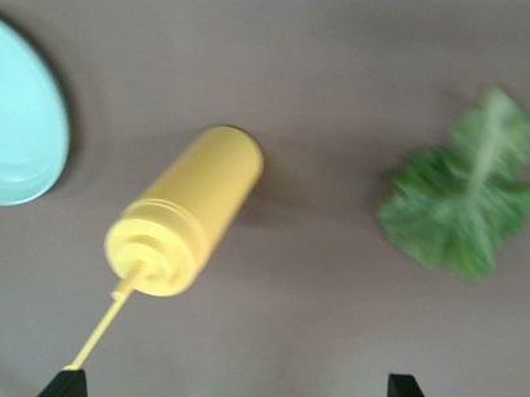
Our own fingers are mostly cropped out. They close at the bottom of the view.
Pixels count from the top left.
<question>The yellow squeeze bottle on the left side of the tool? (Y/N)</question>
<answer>Y</answer>
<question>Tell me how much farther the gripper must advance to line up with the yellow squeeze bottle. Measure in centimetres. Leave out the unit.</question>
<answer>15.5</answer>
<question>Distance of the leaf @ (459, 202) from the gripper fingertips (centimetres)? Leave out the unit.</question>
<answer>30.4</answer>
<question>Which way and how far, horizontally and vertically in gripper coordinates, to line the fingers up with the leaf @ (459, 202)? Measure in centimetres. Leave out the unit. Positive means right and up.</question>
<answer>16.3, 2.7</answer>
